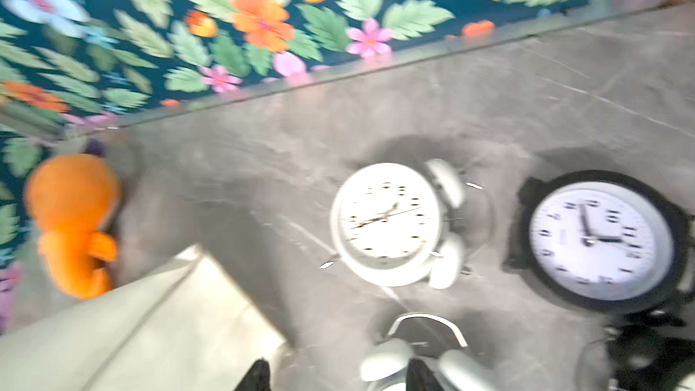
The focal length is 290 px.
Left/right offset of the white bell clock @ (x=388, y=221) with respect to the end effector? It comes to 5.3cm to the right.
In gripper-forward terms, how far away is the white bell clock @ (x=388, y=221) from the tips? 17.6cm forward.
